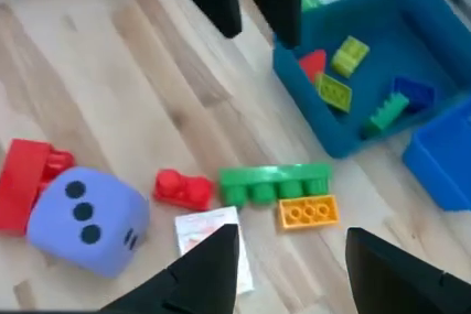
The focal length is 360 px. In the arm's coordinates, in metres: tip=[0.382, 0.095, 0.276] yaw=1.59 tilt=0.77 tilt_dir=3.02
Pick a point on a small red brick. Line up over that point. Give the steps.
Small red brick: pixel (182, 188)
Where the gripper would land: (234, 303)
Offset right in the picture ~ -0.059 m
Offset up in the picture ~ 0.110 m
Picture right, in the arm's axes = (cos(yaw), sin(yaw)) = (cos(1.59), sin(1.59)) = (-0.019, 1.000)
Picture up, in the arm's axes = (-sin(yaw), cos(yaw)) = (-1.000, -0.019)
Move = offset right * picture right + offset up * picture up = -0.059 * (-0.019, 1.000) + 0.110 * (-1.000, -0.019) = (-0.109, -0.061) m
Goal = tip + move = (0.382, 0.095) + (-0.109, -0.061) = (0.273, 0.034) m
Length of the move = sqrt((-0.109)**2 + (-0.061)**2) = 0.125 m
Lined up to begin with (within 0.02 m)? 0.125 >= 0.02, so no
